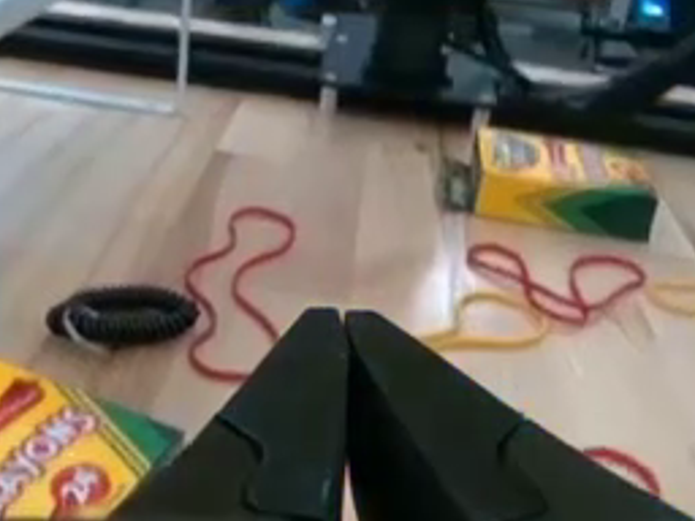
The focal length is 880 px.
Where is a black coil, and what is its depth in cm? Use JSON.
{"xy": [123, 316], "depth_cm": 35.2}
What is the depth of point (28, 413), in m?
0.266
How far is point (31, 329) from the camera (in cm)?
35.1
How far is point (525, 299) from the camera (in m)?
0.414
